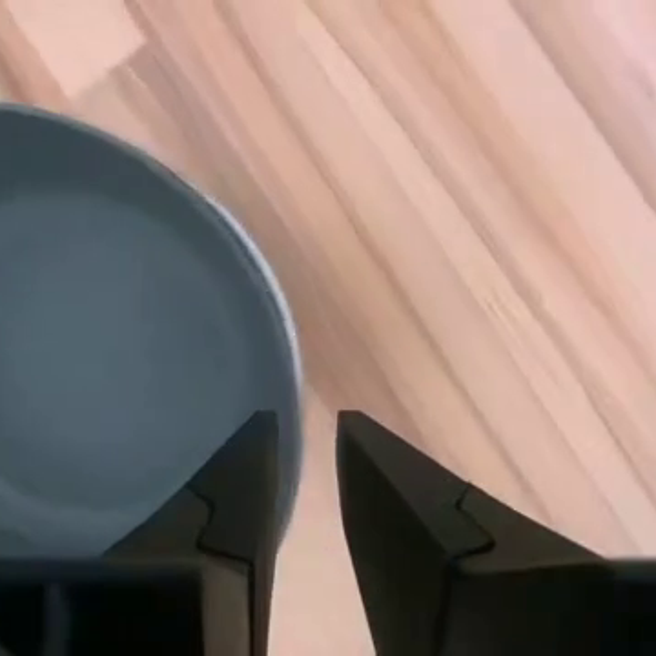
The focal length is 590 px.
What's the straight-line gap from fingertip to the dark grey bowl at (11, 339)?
5.7 in
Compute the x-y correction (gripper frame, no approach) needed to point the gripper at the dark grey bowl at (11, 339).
left 4.0 in, down 0.8 in
